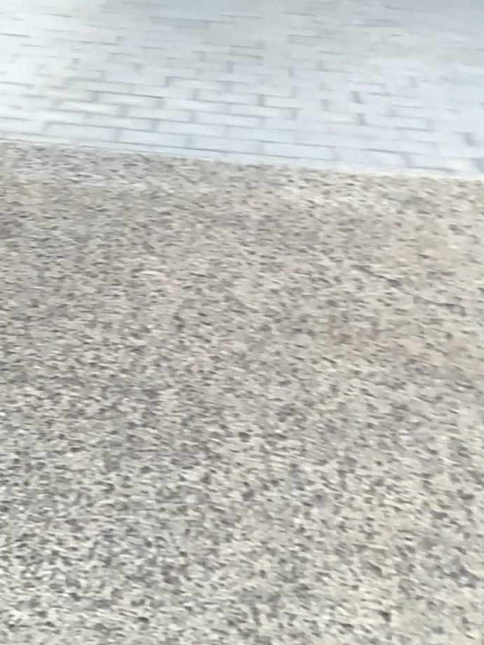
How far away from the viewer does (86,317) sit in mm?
2569

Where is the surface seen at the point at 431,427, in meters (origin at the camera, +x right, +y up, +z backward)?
(0.39, -0.22, -2.34)

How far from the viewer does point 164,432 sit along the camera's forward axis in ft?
7.32

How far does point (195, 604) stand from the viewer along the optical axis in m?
1.85

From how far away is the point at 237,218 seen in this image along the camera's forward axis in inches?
122

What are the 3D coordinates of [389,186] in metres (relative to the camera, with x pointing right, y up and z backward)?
(0.45, 0.41, -3.38)

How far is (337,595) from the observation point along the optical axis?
1906mm

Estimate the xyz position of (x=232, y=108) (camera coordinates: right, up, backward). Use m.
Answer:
(-0.04, 0.79, -4.06)

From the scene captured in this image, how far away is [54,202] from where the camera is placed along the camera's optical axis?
3.08m

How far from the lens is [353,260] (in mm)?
2939

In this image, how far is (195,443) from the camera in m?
2.21

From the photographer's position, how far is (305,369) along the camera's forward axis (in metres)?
2.47
